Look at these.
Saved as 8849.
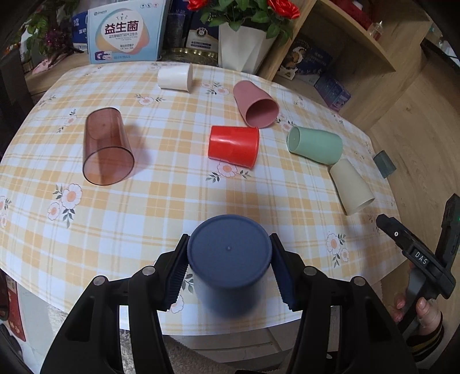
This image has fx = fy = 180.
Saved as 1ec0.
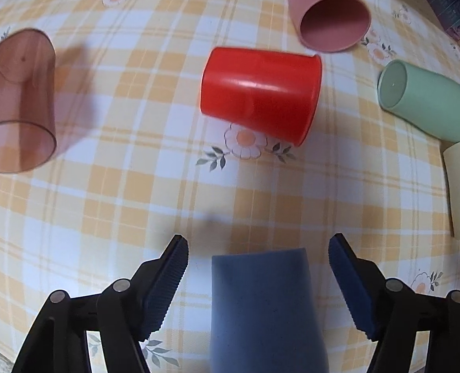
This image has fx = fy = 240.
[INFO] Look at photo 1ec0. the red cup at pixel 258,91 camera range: 12.8cm
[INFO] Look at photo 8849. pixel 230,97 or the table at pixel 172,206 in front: The table at pixel 172,206
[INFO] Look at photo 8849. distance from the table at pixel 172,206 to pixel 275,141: 23.8cm
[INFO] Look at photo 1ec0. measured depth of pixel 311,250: 16.8cm
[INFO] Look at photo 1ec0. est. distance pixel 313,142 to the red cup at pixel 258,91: 7.7cm
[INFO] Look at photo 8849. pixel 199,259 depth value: 9.9cm
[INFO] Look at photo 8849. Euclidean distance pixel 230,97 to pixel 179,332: 44.9cm
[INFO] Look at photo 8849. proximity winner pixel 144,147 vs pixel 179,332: Pixel 179,332
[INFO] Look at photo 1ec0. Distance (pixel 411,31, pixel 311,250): 39.8cm
